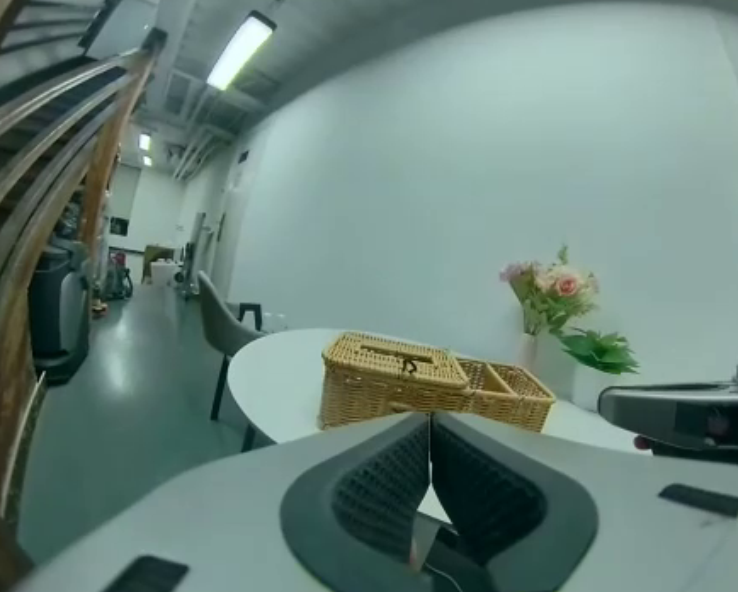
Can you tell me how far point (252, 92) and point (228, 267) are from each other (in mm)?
1948

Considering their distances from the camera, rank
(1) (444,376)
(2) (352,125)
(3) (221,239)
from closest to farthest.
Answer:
(1) (444,376), (2) (352,125), (3) (221,239)

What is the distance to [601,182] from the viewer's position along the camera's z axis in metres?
0.48

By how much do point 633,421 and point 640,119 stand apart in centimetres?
87.3

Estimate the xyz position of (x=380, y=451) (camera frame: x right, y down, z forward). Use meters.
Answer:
(0.002, 0.053, 0.081)

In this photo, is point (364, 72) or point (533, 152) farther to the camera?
point (364, 72)

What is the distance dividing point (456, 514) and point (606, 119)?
0.96m

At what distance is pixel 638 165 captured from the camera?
406 millimetres

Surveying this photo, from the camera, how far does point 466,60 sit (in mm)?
796

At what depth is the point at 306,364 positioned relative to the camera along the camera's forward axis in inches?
19.48

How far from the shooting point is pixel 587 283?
1.361 feet

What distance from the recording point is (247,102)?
2353mm

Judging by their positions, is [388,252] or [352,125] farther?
[352,125]

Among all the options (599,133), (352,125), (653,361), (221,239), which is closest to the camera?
(653,361)

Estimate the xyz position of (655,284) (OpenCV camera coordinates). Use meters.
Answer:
(0.690, -0.023, 0.390)

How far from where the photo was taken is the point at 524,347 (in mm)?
527

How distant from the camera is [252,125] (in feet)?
8.59

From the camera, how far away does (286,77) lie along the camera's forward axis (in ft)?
7.04

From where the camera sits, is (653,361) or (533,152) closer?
(653,361)

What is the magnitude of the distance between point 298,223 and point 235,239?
119.8cm

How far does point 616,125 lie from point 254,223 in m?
2.29

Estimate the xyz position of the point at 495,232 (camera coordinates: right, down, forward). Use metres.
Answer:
(0.380, -0.197, 0.705)

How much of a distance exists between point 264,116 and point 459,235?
2705mm
